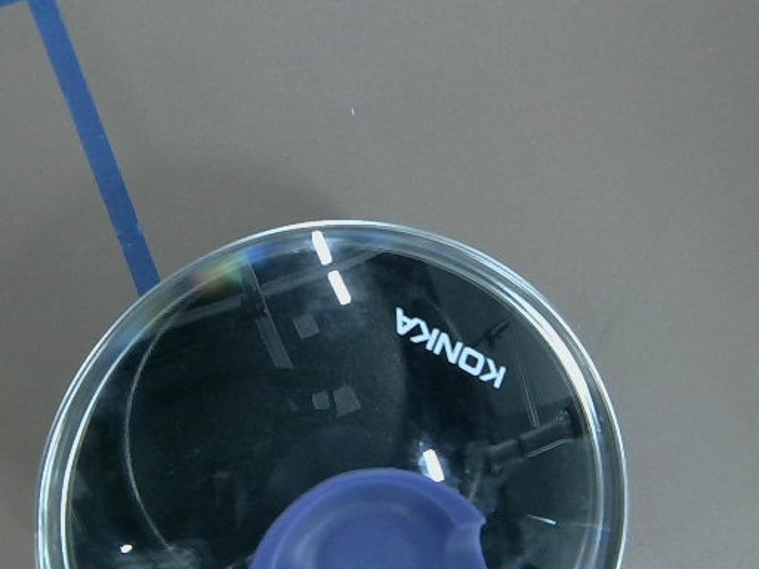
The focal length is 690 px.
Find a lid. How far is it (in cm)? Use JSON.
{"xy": [287, 393], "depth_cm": 22.9}
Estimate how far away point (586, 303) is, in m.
0.299
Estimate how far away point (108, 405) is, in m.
0.211
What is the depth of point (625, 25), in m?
0.296
